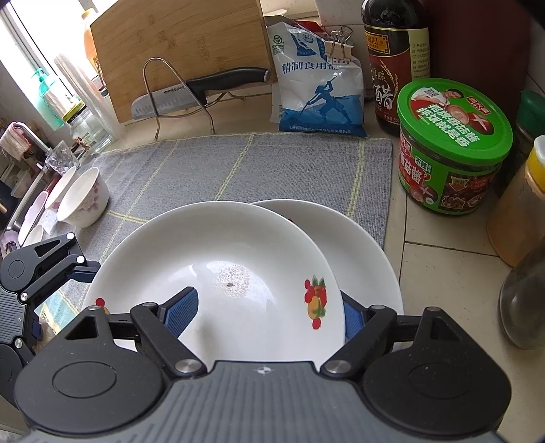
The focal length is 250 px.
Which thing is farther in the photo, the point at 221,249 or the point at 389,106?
the point at 389,106

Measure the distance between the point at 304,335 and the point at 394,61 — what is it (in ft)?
0.776

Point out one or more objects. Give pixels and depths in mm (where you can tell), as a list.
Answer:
- green-lidded jar [449,146]: 126 mm
- flowered bowl [83,199]: 304 mm
- wire rack [191,95]
- cutting board [180,44]: 289 mm
- grey mat [238,163]: 298 mm
- salt bag [320,89]: 245 mm

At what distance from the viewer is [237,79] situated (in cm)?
28.9

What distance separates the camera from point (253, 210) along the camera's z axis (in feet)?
0.515

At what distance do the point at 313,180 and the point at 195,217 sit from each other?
5.11 inches

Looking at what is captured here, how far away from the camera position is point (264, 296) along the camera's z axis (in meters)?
0.151

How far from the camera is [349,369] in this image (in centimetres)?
5.5

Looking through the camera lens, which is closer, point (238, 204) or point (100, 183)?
point (238, 204)

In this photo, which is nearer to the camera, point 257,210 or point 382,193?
point 257,210

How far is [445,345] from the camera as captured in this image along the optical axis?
5.5 centimetres

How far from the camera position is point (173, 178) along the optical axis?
1.082ft

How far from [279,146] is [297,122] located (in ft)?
0.119

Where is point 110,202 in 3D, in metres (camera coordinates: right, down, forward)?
(-0.256, -0.051, 0.365)

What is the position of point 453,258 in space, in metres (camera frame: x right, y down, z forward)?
(0.149, 0.020, 0.159)

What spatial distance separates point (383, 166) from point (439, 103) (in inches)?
3.56

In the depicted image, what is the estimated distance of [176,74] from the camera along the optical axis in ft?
0.984

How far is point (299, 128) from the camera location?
28.6 cm
